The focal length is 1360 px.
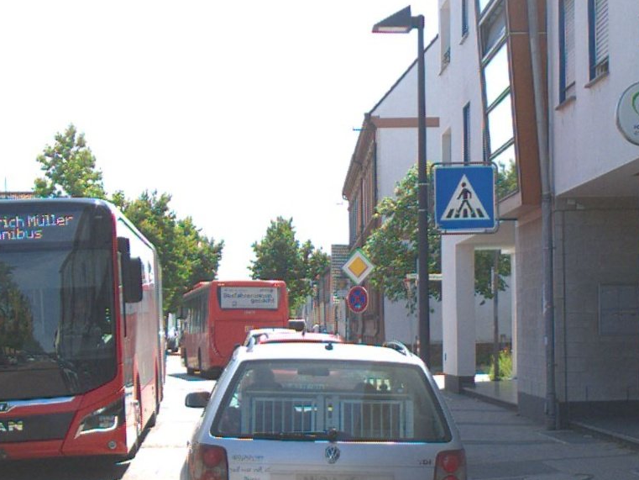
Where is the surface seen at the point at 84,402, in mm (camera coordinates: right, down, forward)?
(-2497, 1637, 14346)

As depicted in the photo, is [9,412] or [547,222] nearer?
[9,412]

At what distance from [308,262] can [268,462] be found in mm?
47463

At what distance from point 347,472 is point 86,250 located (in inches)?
312

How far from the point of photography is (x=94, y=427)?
14.3 m

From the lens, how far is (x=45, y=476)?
580 inches

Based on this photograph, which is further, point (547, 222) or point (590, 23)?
point (547, 222)

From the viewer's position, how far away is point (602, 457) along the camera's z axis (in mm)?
15126

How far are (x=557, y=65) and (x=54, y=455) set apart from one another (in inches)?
362

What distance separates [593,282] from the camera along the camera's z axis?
19.4 metres

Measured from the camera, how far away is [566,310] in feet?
63.5

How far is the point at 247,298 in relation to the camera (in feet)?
137

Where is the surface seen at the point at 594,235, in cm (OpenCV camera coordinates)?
(393, -5, 1941)

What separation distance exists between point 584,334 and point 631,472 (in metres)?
5.88

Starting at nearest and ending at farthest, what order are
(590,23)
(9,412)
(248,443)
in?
1. (248,443)
2. (9,412)
3. (590,23)

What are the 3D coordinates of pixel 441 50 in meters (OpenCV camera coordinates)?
(2.88, -4.25, 32.39)

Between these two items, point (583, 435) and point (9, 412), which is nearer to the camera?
point (9, 412)

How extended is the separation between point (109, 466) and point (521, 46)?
8502mm

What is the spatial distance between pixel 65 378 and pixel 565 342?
7933mm

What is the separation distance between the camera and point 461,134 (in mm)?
29030

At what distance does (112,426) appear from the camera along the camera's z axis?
47.2 feet

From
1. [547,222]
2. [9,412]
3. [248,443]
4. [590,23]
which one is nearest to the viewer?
[248,443]

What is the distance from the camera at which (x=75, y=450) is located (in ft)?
46.8
